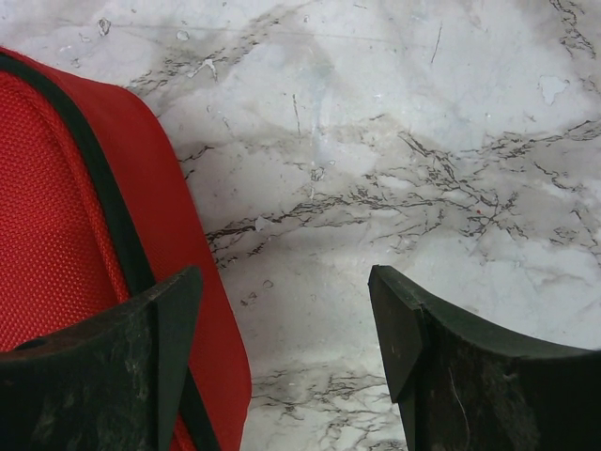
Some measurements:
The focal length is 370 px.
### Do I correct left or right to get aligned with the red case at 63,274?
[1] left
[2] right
[1] left

